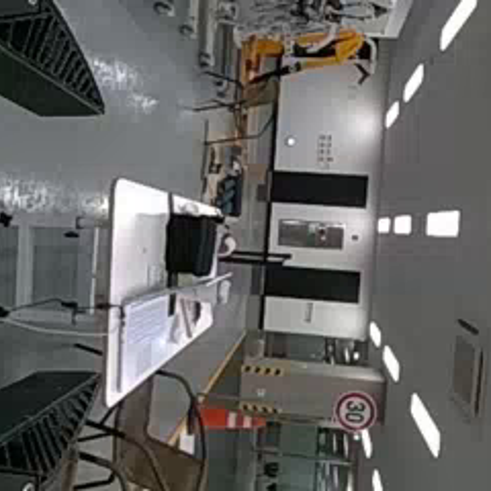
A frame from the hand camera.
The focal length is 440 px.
Question: The round red-rimmed sign at pixel 354,406 width?
Answer: 1.4 ft.

Question: depth from camera for the round red-rimmed sign at pixel 354,406
Answer: 15.7 ft.

